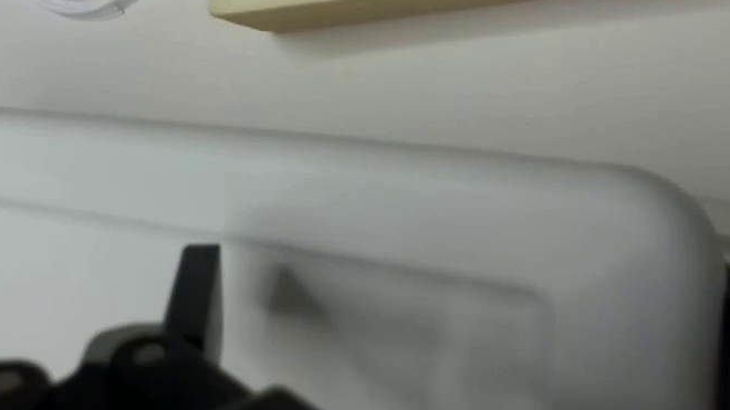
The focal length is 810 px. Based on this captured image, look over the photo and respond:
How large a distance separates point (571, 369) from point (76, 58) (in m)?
0.259

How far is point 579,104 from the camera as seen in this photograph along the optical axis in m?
0.257

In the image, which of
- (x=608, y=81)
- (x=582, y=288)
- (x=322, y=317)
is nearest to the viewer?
(x=582, y=288)

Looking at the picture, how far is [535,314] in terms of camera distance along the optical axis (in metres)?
0.147

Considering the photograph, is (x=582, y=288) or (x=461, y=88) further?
(x=461, y=88)

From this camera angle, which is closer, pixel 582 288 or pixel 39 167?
pixel 582 288

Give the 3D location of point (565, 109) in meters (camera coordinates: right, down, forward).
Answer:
(0.061, -0.030, 0.258)

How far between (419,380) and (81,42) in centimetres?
23.9

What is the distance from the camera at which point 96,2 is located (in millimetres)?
320

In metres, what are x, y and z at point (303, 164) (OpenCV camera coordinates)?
(-0.012, -0.008, 0.162)

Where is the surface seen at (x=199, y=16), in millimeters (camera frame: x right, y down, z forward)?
(-64, -74, 309)

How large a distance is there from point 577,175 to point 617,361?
32 mm

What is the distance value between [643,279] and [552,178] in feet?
0.073

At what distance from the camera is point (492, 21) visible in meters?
0.266

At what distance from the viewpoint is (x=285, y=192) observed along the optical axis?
163mm

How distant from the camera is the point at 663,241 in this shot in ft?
0.459

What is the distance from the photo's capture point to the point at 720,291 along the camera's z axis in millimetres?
142

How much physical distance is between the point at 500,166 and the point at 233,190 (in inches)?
2.15

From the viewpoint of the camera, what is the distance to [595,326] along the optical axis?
0.468 feet

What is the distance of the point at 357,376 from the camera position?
6.38 inches

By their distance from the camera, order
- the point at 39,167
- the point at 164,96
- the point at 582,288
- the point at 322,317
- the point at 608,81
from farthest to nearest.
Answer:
the point at 164,96, the point at 608,81, the point at 39,167, the point at 322,317, the point at 582,288

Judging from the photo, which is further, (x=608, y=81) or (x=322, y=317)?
(x=608, y=81)

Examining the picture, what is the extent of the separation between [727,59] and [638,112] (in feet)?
0.089
